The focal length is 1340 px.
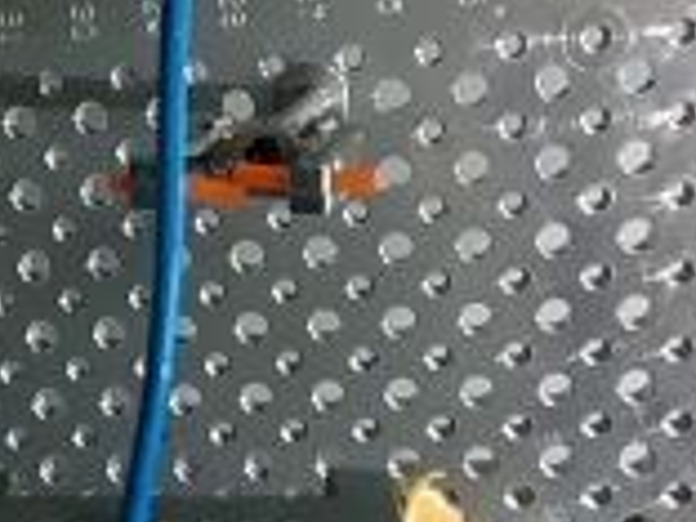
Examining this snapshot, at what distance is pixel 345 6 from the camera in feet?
1.15

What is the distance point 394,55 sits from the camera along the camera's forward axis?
353mm

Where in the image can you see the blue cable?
(162, 319)

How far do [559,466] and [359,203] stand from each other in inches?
3.56

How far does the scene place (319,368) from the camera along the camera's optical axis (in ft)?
1.21

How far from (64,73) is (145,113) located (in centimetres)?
2.4

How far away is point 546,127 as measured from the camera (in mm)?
355

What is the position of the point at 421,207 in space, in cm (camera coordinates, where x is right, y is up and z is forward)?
(1.9, 1.4, 36.1)

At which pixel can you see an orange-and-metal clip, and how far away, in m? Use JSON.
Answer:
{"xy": [243, 180], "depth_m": 0.202}

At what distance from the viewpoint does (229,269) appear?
364 mm

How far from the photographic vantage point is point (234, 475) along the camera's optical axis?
1.234 feet

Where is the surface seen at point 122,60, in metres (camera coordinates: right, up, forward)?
(-0.060, 0.053, 0.356)

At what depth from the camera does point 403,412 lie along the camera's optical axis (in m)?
0.37

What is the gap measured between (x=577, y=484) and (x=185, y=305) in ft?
0.38

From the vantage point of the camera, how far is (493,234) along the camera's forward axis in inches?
14.21

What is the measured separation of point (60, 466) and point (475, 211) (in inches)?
5.39
